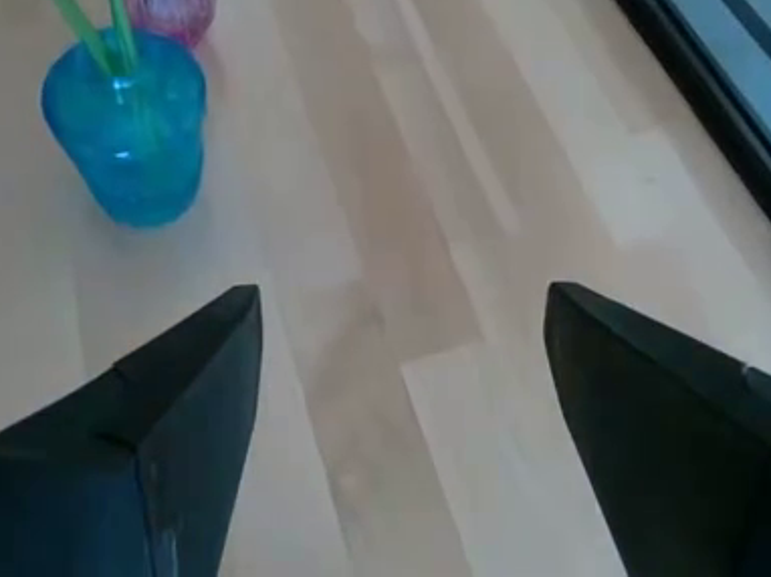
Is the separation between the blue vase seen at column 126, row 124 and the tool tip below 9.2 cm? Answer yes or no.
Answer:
No.
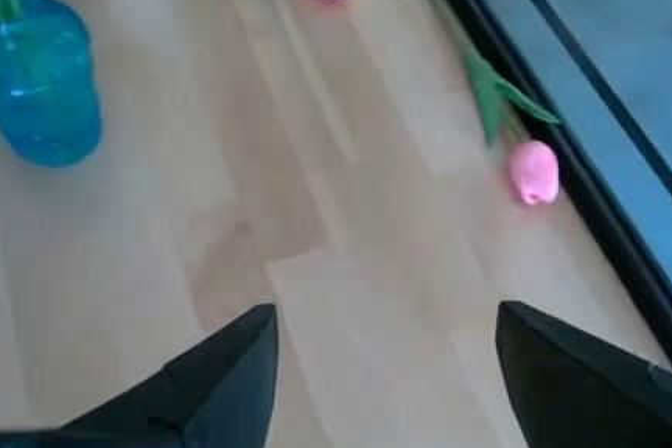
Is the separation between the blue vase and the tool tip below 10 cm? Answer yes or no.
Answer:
No.
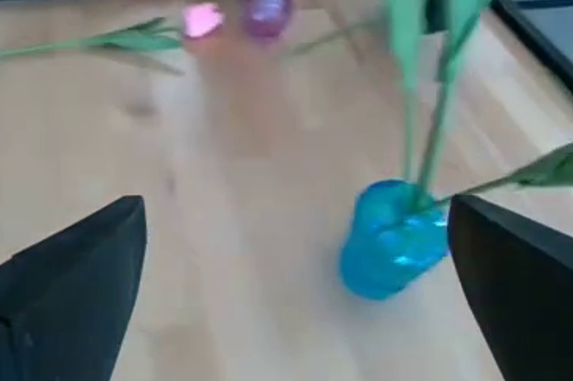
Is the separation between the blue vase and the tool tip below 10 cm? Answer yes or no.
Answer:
No.
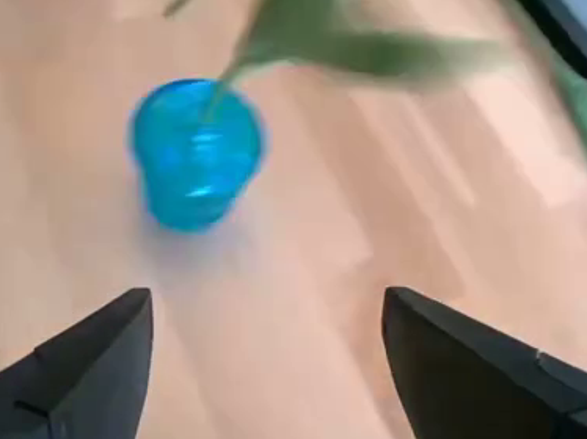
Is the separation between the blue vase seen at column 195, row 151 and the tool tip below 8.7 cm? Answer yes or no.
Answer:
No.
